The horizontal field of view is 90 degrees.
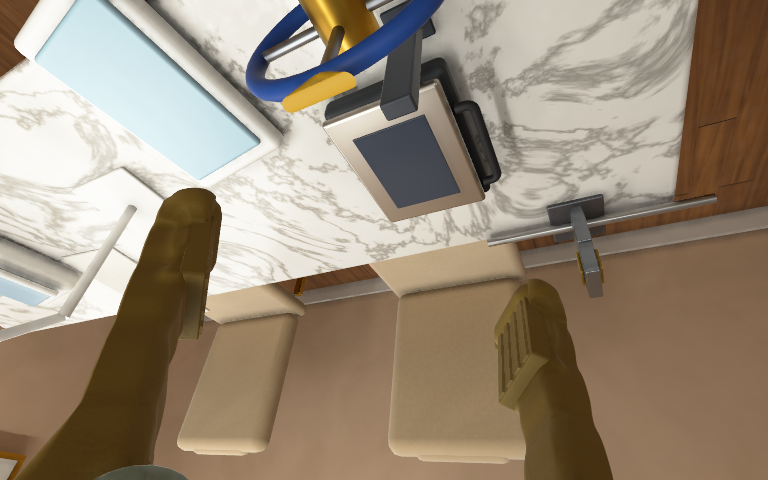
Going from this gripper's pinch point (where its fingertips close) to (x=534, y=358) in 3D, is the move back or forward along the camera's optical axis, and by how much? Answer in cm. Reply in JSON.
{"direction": "back", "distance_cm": 3.1}

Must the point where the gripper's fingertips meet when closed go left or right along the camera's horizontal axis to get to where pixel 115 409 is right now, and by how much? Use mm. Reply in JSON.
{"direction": "left", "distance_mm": 36}

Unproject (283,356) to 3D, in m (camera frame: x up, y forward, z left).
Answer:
(-0.499, 1.657, 0.431)

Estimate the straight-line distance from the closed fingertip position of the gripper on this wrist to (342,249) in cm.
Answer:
81.9

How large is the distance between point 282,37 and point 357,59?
0.159m

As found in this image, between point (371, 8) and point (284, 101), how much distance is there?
4.50 inches

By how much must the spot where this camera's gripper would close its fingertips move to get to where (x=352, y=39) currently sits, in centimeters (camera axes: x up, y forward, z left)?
(16.8, 16.9, 2.0)

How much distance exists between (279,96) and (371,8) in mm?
105

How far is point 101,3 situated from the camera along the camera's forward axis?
484 millimetres

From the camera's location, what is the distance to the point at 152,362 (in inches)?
2.69

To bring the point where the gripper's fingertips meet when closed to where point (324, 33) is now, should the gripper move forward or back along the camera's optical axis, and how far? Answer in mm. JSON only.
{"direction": "forward", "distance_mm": 169}

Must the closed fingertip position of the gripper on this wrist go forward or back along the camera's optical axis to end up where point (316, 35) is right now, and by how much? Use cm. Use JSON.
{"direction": "forward", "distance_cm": 18.6}

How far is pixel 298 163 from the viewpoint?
732 mm

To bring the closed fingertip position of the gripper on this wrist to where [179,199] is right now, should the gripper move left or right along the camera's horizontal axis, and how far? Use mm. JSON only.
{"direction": "left", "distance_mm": 53}

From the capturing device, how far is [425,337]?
4.509ft

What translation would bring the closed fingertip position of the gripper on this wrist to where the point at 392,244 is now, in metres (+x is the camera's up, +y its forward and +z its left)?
(0.000, 0.778, -0.025)

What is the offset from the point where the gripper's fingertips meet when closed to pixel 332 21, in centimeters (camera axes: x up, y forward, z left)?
(17.6, 15.8, 3.4)

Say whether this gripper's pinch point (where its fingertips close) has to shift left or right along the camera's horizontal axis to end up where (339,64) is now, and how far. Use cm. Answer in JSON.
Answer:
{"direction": "left", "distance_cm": 2.4}

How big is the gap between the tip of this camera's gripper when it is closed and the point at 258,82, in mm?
222

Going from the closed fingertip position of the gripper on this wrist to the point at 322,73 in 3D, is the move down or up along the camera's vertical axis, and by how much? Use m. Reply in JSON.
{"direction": "up", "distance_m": 0.118}
